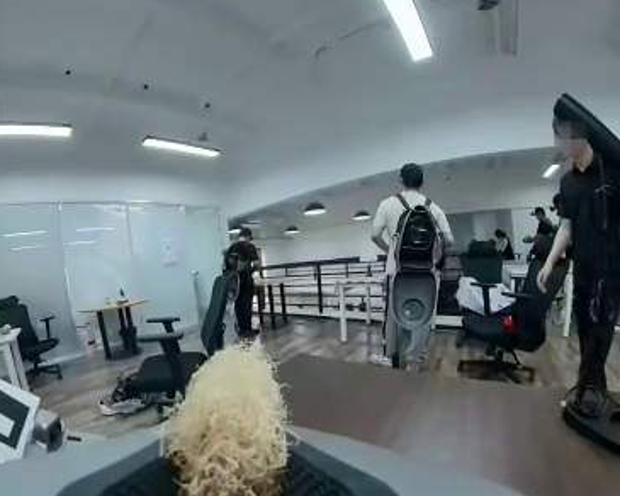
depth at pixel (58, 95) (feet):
7.2
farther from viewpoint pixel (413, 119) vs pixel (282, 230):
pixel (282, 230)
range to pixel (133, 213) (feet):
12.0
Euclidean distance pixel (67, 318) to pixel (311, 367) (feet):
12.5
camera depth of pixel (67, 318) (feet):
7.9
